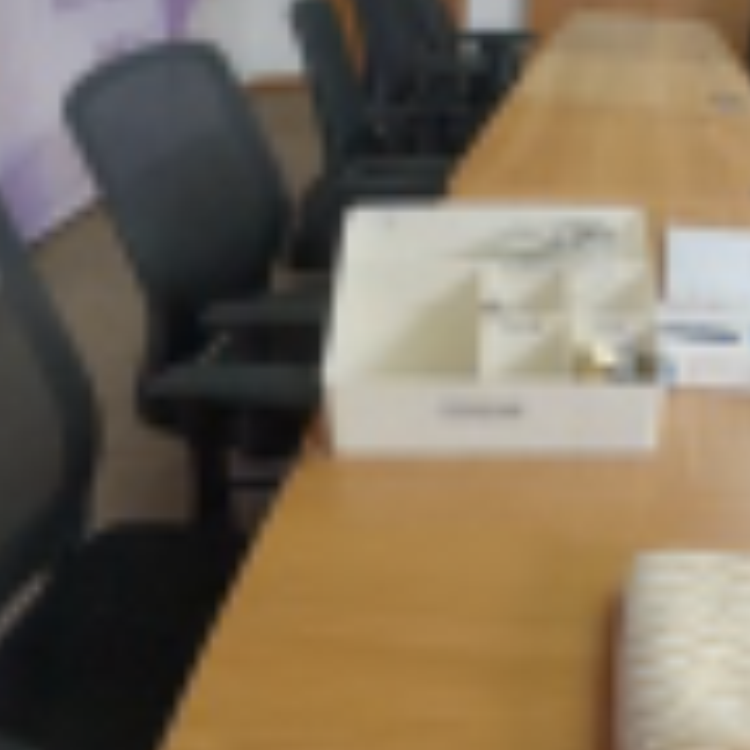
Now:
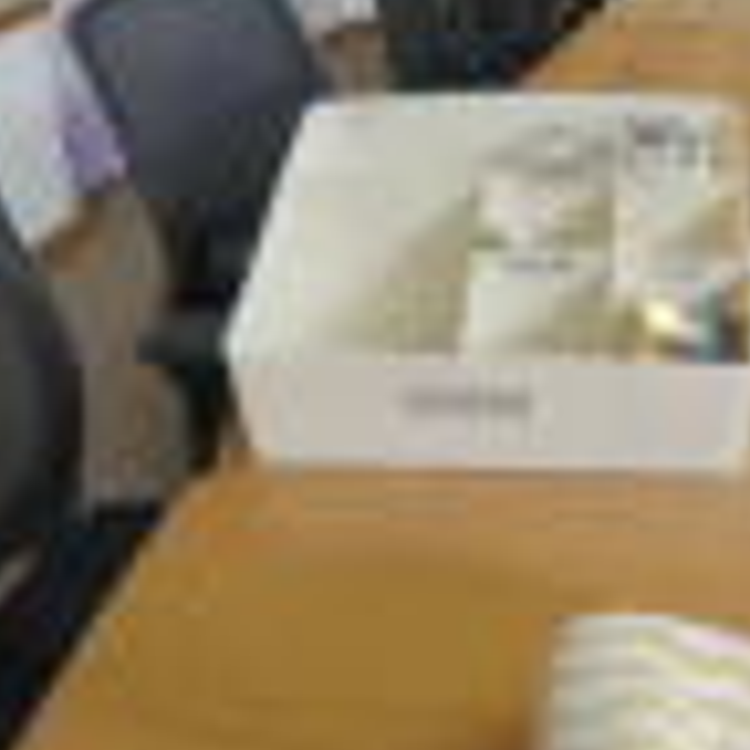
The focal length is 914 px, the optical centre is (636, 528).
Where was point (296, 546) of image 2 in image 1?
[379, 502]
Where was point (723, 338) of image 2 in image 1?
[640, 368]
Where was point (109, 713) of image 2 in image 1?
[277, 600]
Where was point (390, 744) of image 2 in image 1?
[466, 601]
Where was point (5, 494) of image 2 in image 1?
[35, 514]
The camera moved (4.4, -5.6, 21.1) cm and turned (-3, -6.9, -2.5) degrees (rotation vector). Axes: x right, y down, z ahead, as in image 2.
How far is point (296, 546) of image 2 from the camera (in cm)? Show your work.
In image 1: (379, 502)
Lens distortion: too large to triangulate
Depth ≈ 33.7 cm
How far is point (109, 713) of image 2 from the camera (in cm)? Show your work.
In image 1: (277, 600)
Lens distortion: too large to triangulate
Depth ≈ 26.9 cm
